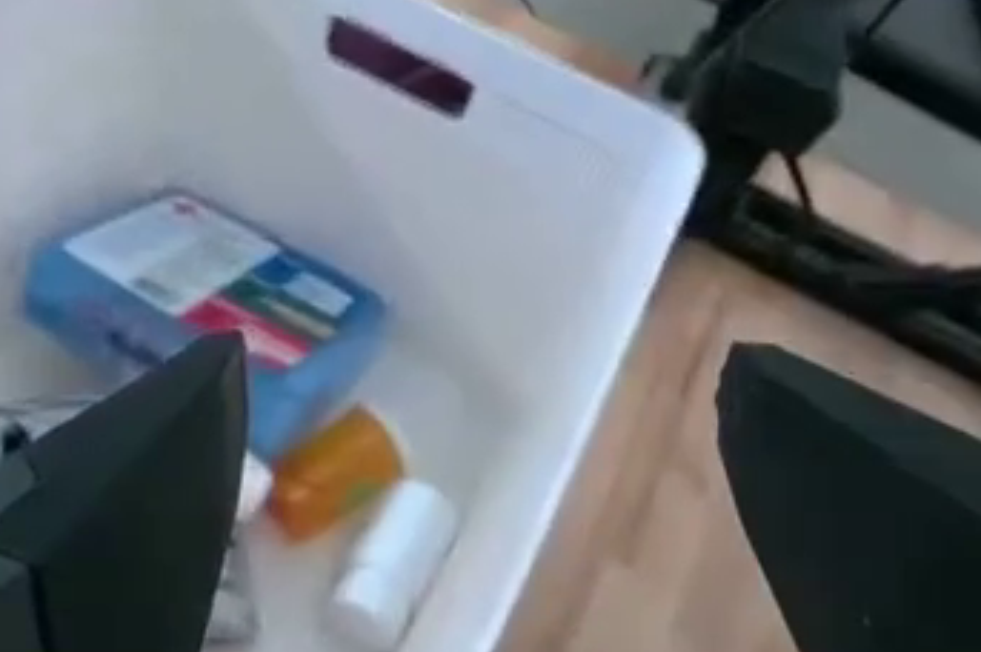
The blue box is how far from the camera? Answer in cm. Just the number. 46.1
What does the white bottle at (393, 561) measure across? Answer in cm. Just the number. 3.5
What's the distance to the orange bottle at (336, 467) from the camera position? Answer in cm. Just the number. 44.5
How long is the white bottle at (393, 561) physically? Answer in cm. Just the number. 7.7
